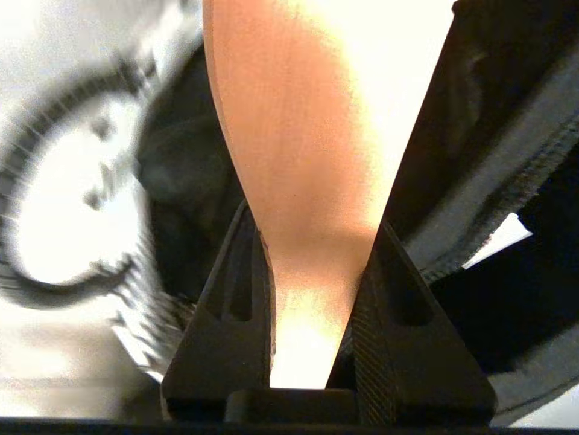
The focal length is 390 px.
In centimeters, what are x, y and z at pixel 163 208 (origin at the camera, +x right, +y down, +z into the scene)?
(-9.0, -0.6, 27.6)

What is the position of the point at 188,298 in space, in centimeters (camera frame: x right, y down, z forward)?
(-8.2, 6.6, 31.4)

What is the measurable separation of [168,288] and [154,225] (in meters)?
0.054

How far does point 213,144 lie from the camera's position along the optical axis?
0.240m

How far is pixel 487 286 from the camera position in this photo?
303 millimetres

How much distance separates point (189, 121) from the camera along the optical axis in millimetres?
235

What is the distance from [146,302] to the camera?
0.282 meters

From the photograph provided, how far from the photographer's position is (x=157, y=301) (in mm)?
294

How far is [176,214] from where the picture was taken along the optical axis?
27.6 cm

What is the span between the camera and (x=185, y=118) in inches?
9.23

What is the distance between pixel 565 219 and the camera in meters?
0.289

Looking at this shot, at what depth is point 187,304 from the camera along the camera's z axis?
1.044ft

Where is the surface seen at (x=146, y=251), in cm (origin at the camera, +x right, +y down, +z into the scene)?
(-10.6, 2.5, 28.5)
